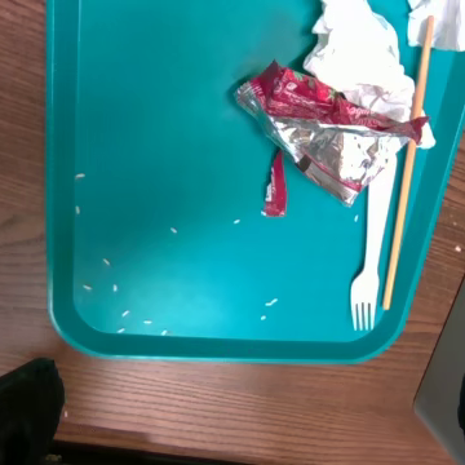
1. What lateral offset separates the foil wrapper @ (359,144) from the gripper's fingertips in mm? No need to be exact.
right: 70 mm
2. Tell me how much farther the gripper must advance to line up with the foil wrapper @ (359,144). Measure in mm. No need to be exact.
231 mm
